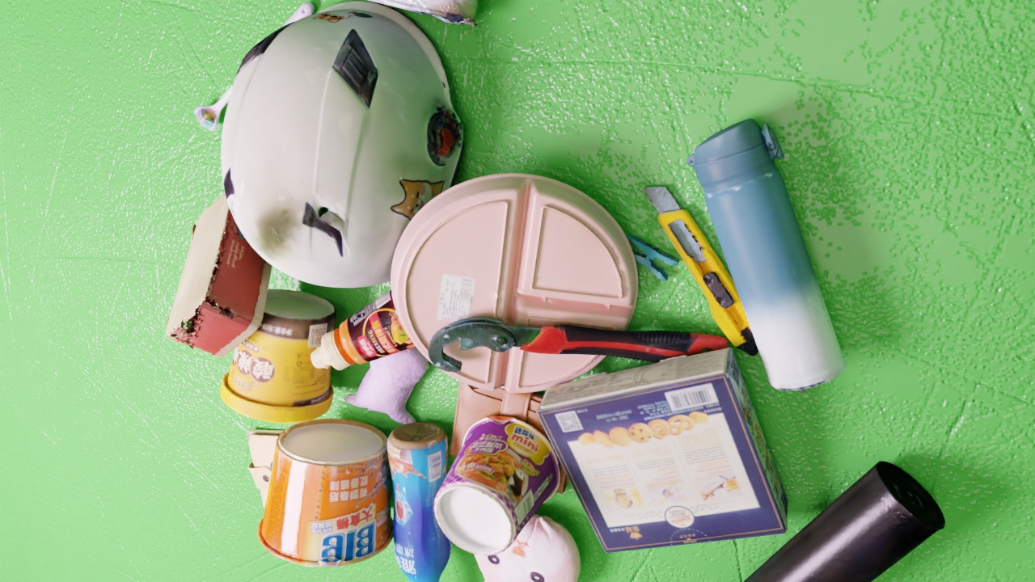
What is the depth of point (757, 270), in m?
0.57
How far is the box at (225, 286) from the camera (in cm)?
75.7
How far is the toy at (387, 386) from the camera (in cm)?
80.6
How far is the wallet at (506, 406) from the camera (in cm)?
77.4
